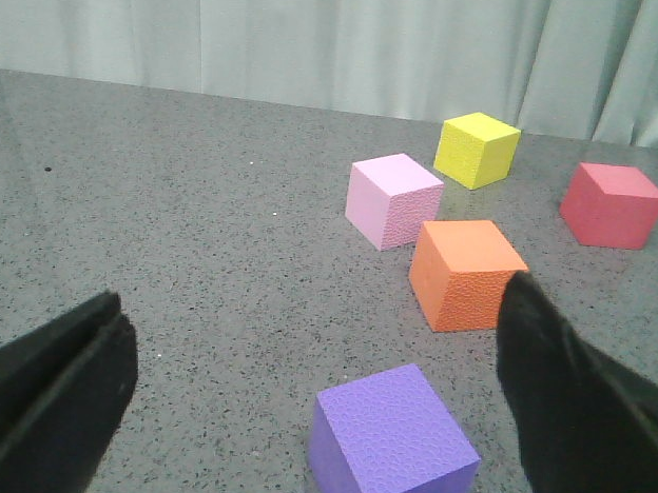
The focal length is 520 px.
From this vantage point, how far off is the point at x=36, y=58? 28.0 inches.
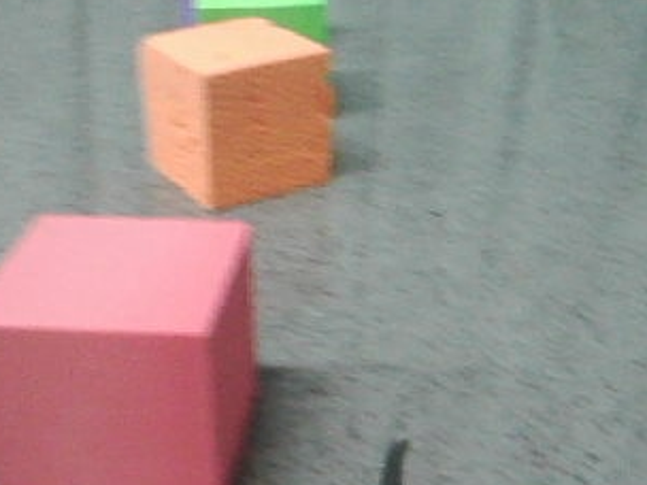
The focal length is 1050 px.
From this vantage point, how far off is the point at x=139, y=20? 27.7 inches.
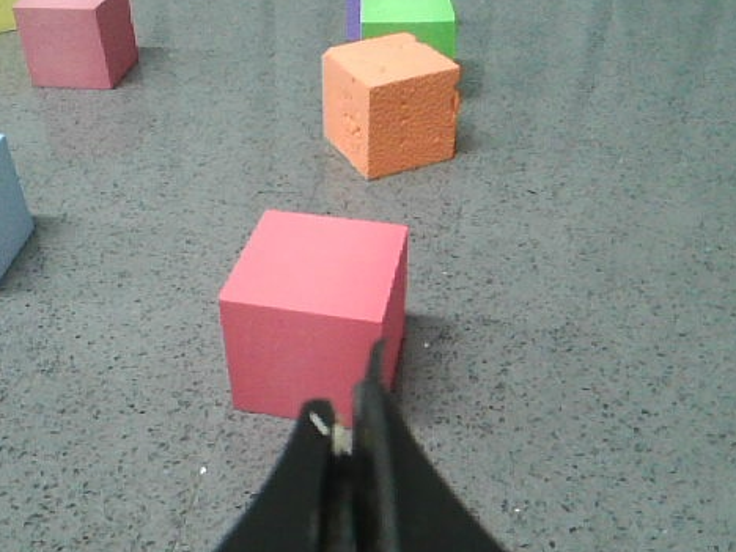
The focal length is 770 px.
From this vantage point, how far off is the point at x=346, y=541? 3.9 inches.
